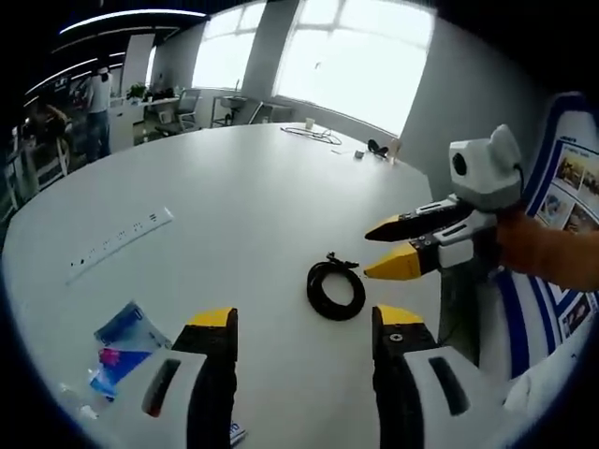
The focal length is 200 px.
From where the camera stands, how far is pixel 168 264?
0.871 feet

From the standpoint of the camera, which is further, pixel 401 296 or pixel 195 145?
pixel 195 145

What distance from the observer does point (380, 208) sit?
620mm

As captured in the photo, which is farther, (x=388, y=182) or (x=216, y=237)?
(x=388, y=182)

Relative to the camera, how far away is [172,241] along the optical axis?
302 millimetres

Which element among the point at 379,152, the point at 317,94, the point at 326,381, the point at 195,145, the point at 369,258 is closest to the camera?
the point at 326,381

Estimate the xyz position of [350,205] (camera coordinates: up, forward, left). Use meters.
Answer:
(0.050, 0.577, -0.134)

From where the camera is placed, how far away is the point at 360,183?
745mm

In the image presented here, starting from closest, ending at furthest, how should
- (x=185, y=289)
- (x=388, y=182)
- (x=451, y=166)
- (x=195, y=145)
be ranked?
1. (x=451, y=166)
2. (x=185, y=289)
3. (x=195, y=145)
4. (x=388, y=182)

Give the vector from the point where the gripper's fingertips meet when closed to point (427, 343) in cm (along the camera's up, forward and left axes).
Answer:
(-0.3, -6.2, -5.7)

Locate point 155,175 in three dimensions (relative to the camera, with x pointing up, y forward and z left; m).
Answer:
(0.139, 0.450, 0.444)

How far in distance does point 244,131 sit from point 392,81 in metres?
1.702

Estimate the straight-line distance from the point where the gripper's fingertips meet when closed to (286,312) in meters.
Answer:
0.165

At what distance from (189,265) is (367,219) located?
455 millimetres

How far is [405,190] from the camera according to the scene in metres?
0.857

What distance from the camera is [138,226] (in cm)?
29.7

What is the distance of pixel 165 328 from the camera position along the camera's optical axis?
18.5cm

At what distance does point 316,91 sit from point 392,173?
5.567 feet

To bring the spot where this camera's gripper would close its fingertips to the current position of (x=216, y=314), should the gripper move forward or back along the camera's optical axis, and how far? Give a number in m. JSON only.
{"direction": "back", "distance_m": 0.038}

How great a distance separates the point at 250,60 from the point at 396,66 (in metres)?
2.077

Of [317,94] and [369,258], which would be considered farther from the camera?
[317,94]

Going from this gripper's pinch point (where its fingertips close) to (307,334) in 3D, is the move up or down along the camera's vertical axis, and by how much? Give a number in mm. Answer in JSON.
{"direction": "down", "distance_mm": 107}

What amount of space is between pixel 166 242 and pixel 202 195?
6.84 inches

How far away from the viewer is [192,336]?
0.207ft

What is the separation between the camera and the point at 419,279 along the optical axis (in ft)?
1.275

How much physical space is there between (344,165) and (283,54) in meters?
2.253

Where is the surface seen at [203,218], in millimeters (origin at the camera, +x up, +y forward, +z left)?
(8, 373, 212)
